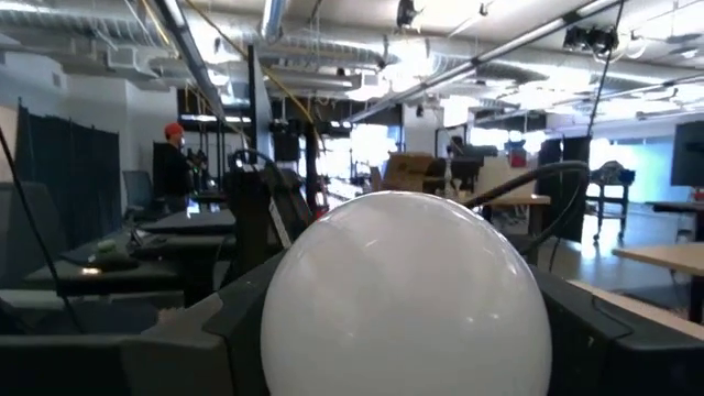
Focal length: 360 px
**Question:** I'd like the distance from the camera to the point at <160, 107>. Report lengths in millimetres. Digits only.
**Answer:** 5153

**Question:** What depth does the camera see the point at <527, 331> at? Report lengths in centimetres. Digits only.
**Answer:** 6.2

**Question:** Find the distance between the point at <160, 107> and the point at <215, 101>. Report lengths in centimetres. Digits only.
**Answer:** 97.4

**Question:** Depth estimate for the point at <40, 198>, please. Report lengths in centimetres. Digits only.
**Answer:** 151.0

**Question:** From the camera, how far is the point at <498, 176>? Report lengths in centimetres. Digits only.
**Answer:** 243.7

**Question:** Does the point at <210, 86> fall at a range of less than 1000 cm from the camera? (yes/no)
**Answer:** yes

